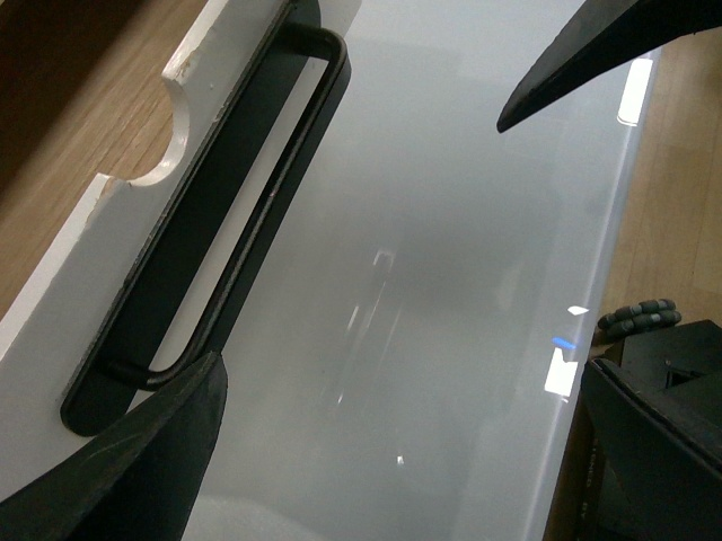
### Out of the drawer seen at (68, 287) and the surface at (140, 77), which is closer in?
The drawer seen at (68, 287).

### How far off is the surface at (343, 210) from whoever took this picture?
36.2 centimeters.

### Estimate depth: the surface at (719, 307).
100.2 centimeters.

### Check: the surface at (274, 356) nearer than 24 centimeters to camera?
No.

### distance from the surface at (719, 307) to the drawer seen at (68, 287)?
124.8 centimeters.

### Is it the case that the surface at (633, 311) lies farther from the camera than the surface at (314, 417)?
Yes.

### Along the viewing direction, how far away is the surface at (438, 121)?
38.1 centimeters.

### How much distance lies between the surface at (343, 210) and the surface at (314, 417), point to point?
16.1 centimeters.

